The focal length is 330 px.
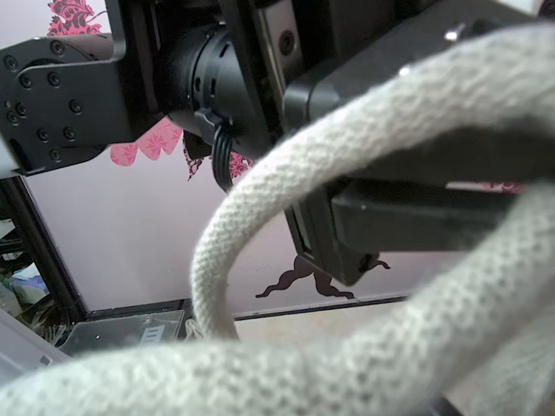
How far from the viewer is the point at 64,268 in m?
0.627

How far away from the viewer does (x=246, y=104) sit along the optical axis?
11.1 centimetres

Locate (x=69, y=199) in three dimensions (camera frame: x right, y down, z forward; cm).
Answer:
(-37.2, -1.5, 56.7)

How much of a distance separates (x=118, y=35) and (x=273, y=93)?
0.309 ft

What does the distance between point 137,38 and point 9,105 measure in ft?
0.215

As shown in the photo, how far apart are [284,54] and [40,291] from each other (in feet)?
2.617

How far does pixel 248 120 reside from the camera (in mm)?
112

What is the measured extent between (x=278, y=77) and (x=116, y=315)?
2.261 feet

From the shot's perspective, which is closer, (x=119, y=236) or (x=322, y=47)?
(x=322, y=47)

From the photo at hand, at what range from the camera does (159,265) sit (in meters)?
0.629

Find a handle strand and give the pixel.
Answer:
(255, 385)

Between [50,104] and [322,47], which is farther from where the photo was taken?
[50,104]

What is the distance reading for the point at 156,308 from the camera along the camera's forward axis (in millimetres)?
650

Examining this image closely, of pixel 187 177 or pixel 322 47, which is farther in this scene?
pixel 187 177

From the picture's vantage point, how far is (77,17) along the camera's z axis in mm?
448

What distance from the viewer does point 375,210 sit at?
88 millimetres

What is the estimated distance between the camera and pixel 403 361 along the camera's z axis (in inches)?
2.00

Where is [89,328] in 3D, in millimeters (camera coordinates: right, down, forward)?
(-366, 217, 630)
